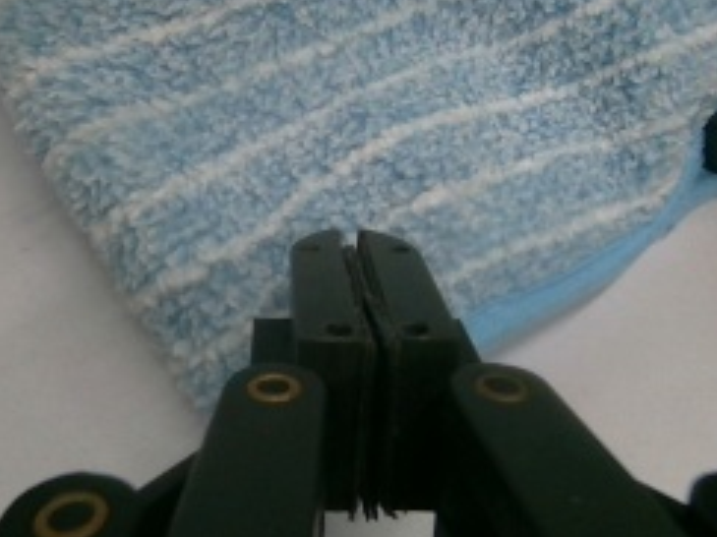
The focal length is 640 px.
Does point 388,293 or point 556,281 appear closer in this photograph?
point 388,293

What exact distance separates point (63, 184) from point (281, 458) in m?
0.063

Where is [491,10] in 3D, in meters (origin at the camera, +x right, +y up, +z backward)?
(0.026, 0.052, -0.130)

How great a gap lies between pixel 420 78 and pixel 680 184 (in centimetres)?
6.2

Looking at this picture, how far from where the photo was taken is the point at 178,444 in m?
0.099

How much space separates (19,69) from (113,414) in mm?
59

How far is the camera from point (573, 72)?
140mm

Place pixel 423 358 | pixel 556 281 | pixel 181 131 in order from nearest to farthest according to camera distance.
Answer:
pixel 423 358 → pixel 181 131 → pixel 556 281

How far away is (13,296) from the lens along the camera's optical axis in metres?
0.107

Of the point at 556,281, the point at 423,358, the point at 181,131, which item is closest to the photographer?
the point at 423,358

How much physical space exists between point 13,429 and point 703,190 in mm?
157

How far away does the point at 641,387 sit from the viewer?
0.138 m

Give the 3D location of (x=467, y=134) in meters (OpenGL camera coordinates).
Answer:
(0.020, 0.025, -0.119)

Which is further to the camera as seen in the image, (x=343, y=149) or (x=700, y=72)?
(x=700, y=72)

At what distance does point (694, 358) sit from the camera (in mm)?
145

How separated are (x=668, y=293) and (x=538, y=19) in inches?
2.61

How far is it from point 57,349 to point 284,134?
0.180ft

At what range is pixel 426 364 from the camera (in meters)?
0.075

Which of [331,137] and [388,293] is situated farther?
[331,137]

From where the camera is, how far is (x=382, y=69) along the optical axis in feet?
0.405

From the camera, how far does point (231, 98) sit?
0.112 m

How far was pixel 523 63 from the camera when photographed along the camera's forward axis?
0.434ft

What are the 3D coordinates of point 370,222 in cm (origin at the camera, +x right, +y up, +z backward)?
(0.2, 0.8, -11.1)
